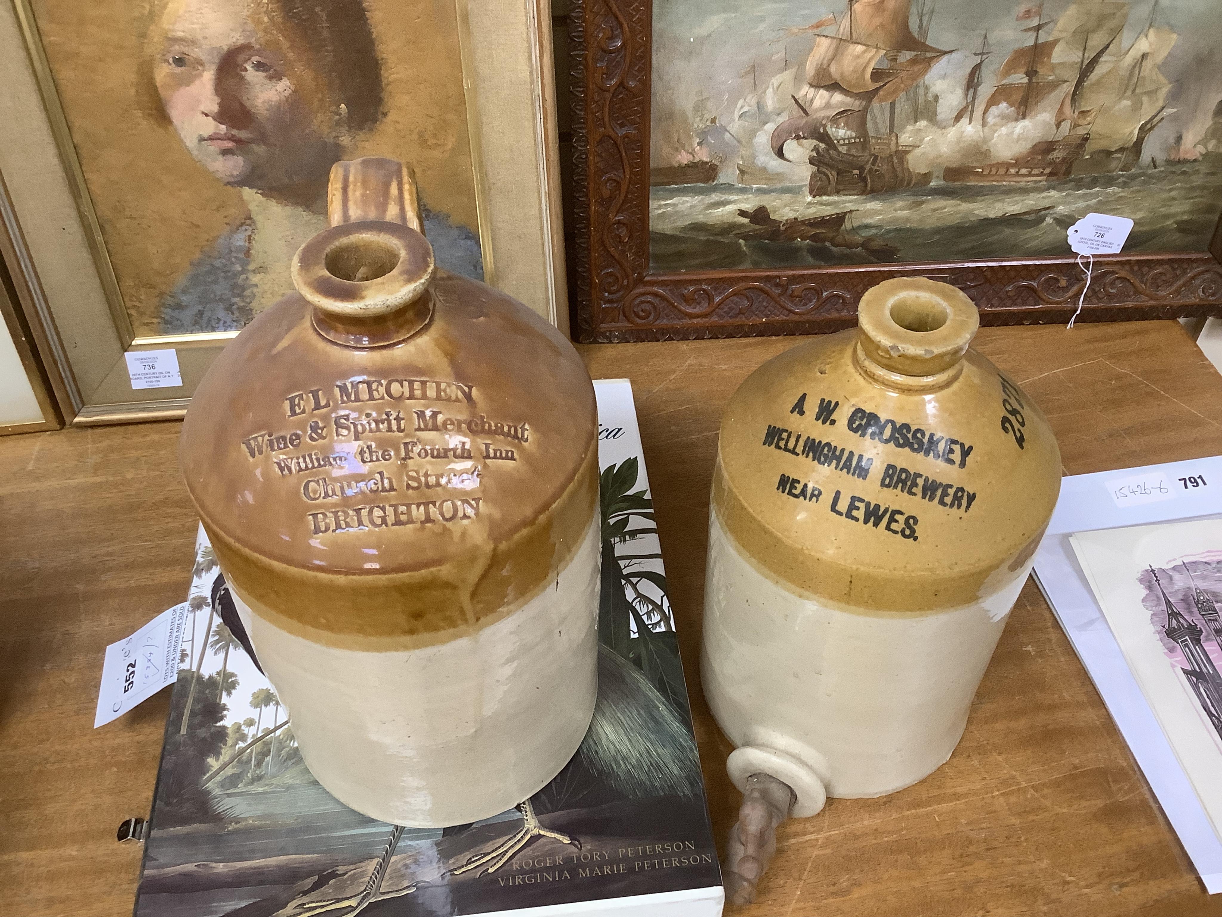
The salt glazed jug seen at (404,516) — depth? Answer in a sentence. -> It's roughly 25.5 in from the lens.
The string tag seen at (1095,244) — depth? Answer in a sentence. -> It's roughly 42.6 in from the lens.
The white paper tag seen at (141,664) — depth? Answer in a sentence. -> It's roughly 35.3 in from the lens.
